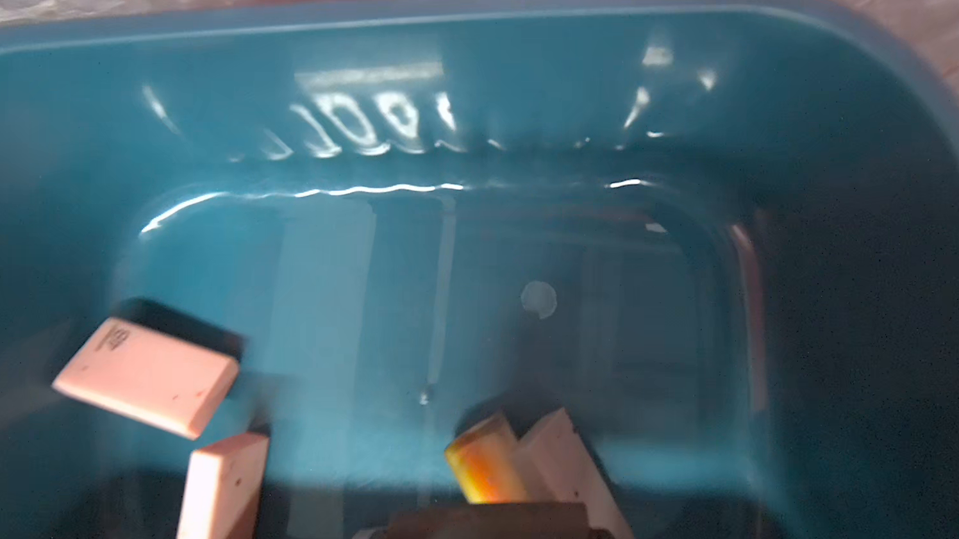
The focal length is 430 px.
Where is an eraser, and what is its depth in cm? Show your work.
Location: (139, 373)
Edges: (78, 351), (221, 401)
Span in the image = √((221 − 78)² + (401 − 351)²) = 151 px
Actual span ≈ 4.8 cm
Distance from the camera = focal length × actual span / span in the image = 430 × 4.8 / 151 = 13.7 cm
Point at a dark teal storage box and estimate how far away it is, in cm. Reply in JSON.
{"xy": [648, 207], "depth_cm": 14.2}
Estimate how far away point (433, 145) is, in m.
0.13
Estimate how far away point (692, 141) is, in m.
0.12
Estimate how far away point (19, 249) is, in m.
0.12
